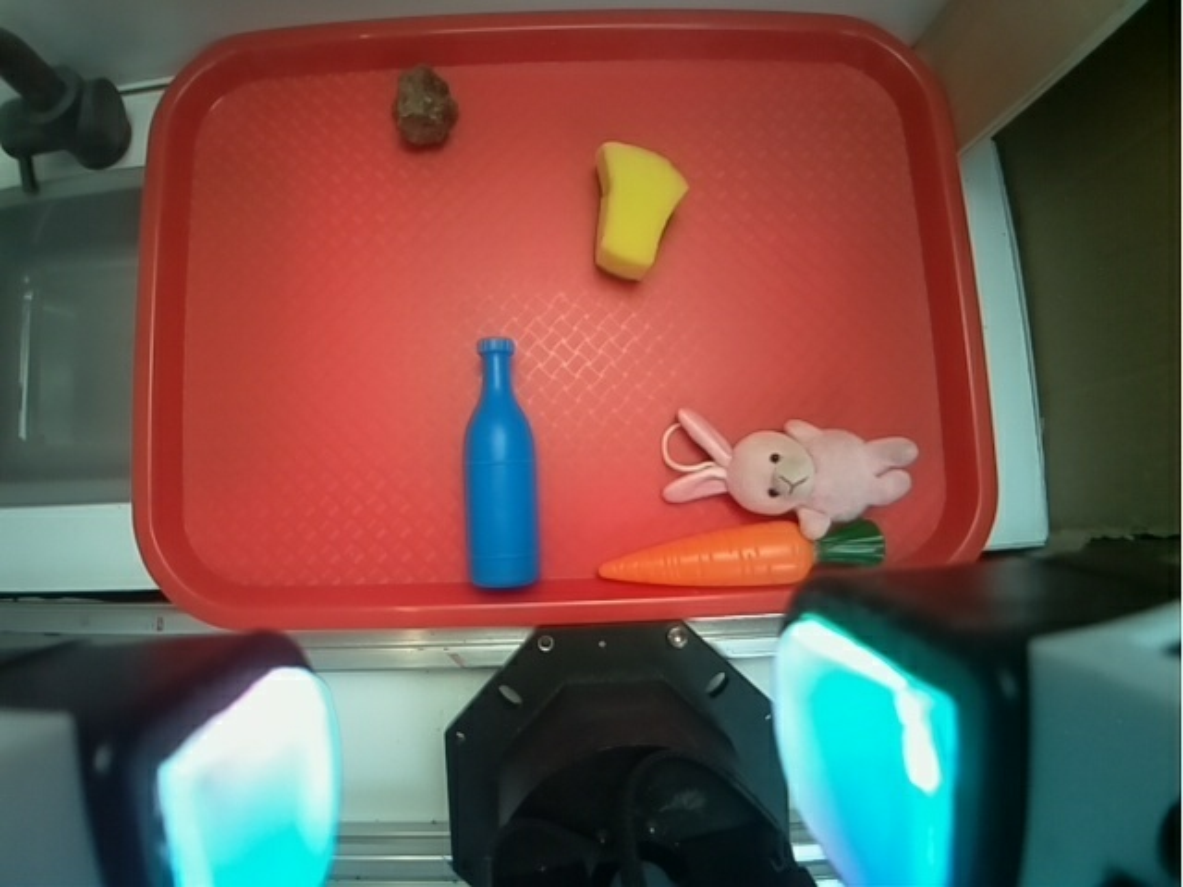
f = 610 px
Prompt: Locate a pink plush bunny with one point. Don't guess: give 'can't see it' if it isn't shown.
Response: (795, 464)

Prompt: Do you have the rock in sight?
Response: Yes

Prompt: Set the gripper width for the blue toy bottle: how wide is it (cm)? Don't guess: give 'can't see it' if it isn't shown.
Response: 3.1 cm

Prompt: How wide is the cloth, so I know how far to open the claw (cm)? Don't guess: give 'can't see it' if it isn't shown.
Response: can't see it

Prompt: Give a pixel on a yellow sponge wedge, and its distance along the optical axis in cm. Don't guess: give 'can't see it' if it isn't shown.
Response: (636, 207), 29.2 cm

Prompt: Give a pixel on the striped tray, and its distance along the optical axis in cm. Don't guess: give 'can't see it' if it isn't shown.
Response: can't see it

